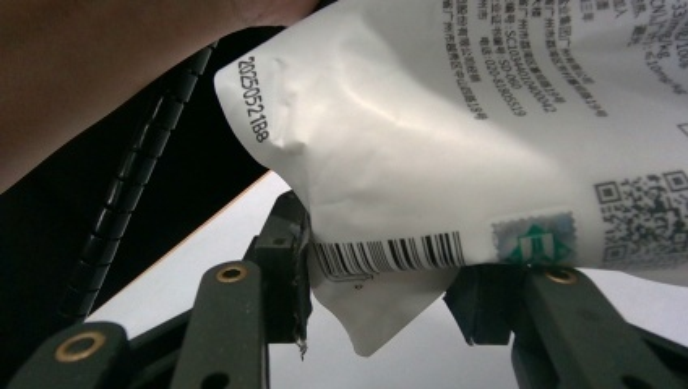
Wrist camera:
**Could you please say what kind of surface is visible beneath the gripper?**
A plain white surface

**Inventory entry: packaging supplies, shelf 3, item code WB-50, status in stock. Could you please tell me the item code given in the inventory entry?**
WB-50

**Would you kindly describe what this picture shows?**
A white printed pouch is positioned at the dark jaws of a gripper, with part of a person's hand or arm at the upper left and a white surface below.

**The white pouch @ column 455, row 153 and the surface at column 158, row 282: how much farther off is the second one?**
The surface at column 158, row 282 is 28.9 cm farther back.

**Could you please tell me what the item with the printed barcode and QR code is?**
It is a white plastic pouch with printed labelling.

